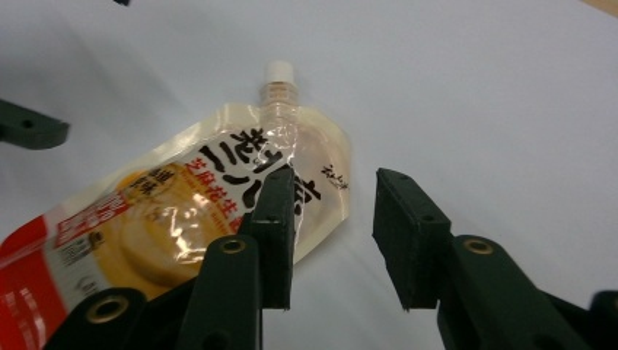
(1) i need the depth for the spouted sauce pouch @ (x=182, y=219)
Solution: Around 0.133 metres
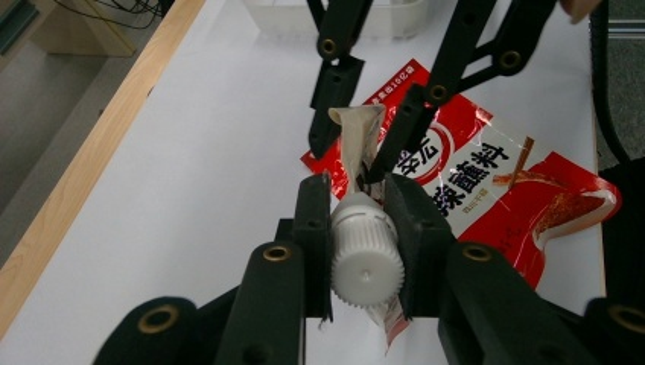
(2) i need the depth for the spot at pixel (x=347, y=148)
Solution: Around 0.106 metres
